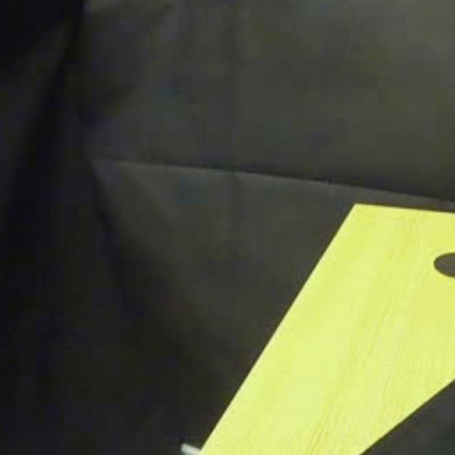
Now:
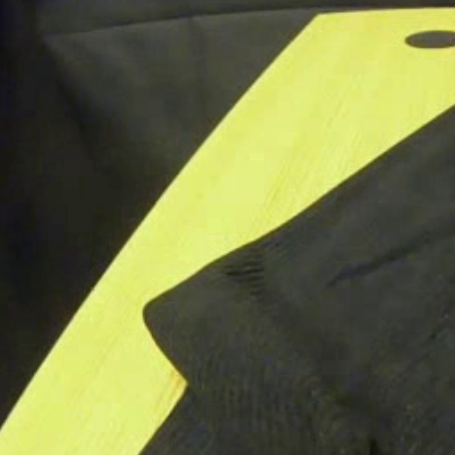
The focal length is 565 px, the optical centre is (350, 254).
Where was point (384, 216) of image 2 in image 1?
out of view
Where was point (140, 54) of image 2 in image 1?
[177, 194]
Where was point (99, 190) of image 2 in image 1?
[114, 314]
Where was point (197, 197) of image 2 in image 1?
[249, 430]
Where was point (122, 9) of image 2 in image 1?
[168, 147]
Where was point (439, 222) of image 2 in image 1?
out of view
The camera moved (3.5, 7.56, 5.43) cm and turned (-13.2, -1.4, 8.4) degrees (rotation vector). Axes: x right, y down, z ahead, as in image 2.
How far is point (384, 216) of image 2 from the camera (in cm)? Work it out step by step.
Match in image 1: out of view, so can't triangulate
Depth by eye ≈ 21.6 cm
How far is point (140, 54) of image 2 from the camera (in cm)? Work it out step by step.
Match in image 1: (177, 194)
Lens distortion: too large to triangulate
Depth by eye ≈ 71.3 cm
